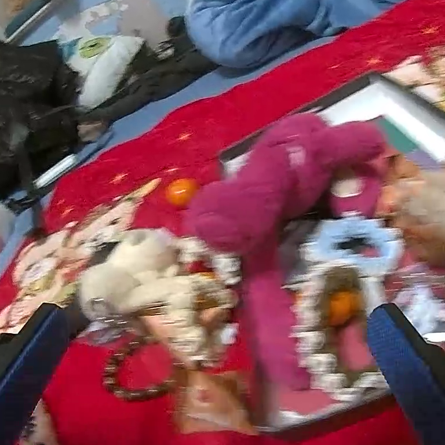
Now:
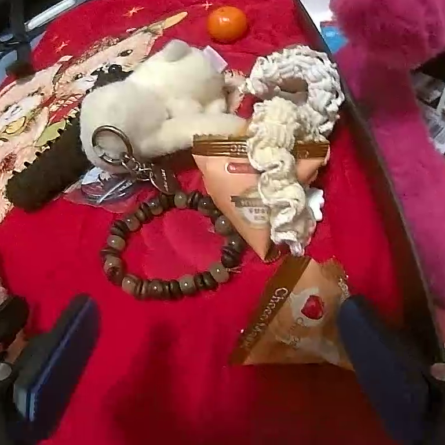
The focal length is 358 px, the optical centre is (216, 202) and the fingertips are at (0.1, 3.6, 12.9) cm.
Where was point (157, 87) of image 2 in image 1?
[126, 266]
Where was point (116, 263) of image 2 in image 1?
[112, 381]
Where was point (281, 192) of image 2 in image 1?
[188, 334]
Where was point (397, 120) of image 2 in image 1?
[261, 276]
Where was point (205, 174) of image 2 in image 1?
[152, 325]
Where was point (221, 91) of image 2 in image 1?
[173, 259]
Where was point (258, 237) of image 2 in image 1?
[186, 359]
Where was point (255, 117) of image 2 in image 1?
[171, 291]
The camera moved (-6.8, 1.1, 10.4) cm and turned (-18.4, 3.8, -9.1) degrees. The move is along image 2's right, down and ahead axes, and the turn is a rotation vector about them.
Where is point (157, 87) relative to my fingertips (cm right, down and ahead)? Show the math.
In image 1: (126, 266)
Lens distortion: small
Without the rotation = (126, 266) rotated by (18.4, -3.8, 9.1) degrees = (100, 133)
Disparity in x = 100 - 157 = -57 px
Pixels from centre = 100 - 216 = -116 px
Depth = (focal length * move right - pixels from centre * move ahead) / disparity = (358 * (-6.8) - (-116) * 10.4) / (-57) = (-2434.4 - (-1206.4)) / (-57) = -1228 / (-57) = 21.5 cm
Right of the camera ~ -3.7 cm
Down from the camera ~ -7.2 cm
Offset = (right, down, depth) - fingertips = (-3.7, -7.2, 21.5) - (0.1, 3.6, 12.9) = (-3.8, -10.8, 8.6) cm
Between the fingers? no
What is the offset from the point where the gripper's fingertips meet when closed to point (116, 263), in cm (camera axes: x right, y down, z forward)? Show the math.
In image 1: (112, 381)
Lens distortion: too large to triangulate
Depth by eye ~ 18.3 cm
Right of the camera ~ -5.4 cm
Down from the camera ~ 3.2 cm
Offset = (right, down, depth) - fingertips = (-5.4, 3.2, 18.3) - (0.1, 3.6, 12.9) = (-5.5, -0.4, 5.4) cm
Between the fingers? no
